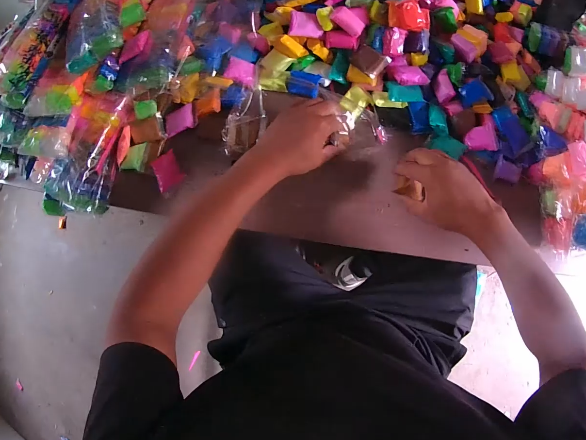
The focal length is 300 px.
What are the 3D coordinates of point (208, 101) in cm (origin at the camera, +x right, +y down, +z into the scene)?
(-15.3, -20.5, 48.0)

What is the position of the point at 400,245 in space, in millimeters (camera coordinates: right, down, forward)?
(169, 41, 448)

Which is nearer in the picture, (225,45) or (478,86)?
(478,86)

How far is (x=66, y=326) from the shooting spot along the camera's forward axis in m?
1.110

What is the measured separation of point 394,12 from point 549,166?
1.259 ft

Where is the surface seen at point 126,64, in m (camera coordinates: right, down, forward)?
(-0.310, -0.277, 0.424)

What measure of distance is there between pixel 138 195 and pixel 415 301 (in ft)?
1.784

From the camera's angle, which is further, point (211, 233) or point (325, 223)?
point (325, 223)

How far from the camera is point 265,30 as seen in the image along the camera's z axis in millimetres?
466

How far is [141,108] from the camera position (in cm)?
46.0

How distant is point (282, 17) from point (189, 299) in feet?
1.588

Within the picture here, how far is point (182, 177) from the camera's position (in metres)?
0.504

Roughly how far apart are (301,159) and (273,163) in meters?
0.041

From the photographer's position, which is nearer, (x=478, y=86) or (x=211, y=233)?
(x=211, y=233)

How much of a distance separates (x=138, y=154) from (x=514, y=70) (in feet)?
2.371

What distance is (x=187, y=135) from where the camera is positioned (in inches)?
20.48

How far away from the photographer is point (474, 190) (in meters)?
0.314

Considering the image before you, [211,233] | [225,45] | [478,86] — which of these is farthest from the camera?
[225,45]

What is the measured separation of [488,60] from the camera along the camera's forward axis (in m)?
0.413

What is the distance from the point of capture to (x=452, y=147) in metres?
0.454

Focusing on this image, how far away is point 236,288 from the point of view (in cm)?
51.1

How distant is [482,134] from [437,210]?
0.737 ft

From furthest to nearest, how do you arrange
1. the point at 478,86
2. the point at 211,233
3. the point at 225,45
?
the point at 225,45, the point at 478,86, the point at 211,233
